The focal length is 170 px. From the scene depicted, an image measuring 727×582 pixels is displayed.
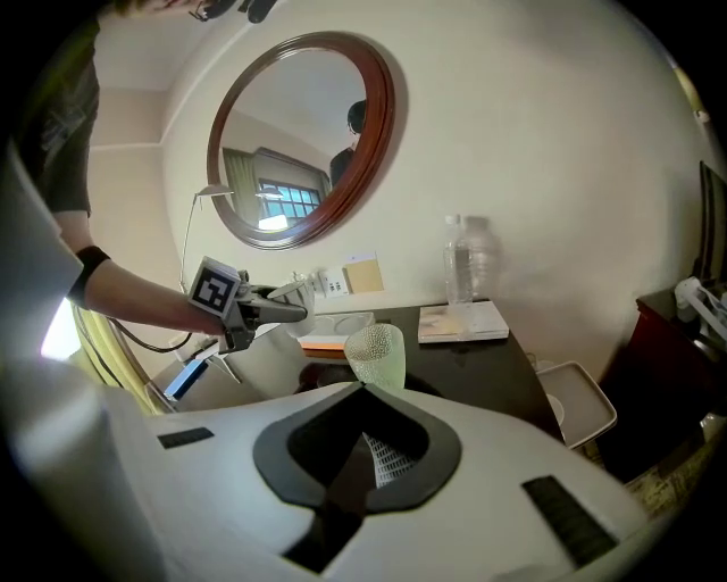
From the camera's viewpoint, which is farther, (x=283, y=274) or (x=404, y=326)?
(x=283, y=274)

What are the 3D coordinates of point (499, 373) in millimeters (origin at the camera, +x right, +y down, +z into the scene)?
(202, 119, 207)

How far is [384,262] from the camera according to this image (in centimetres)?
46.1

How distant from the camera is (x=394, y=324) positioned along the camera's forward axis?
414 millimetres

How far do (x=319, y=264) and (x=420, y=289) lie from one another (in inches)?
12.46

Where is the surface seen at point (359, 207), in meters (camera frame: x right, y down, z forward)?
(-0.017, -0.230, 0.423)

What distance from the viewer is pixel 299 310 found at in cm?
27.2

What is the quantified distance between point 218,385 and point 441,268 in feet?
2.115

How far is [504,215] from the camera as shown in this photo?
31.9 centimetres

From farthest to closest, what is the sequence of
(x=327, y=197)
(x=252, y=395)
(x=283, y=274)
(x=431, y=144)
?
1. (x=283, y=274)
2. (x=327, y=197)
3. (x=431, y=144)
4. (x=252, y=395)

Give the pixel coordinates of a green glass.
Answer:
(376, 355)

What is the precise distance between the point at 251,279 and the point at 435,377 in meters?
0.765

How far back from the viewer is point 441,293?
445mm

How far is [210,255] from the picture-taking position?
2.353 feet

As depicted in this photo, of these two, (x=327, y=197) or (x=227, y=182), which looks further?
(x=227, y=182)

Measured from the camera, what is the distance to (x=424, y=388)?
0.231 meters

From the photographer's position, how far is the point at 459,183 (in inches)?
12.89

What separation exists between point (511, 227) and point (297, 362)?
1.974 feet
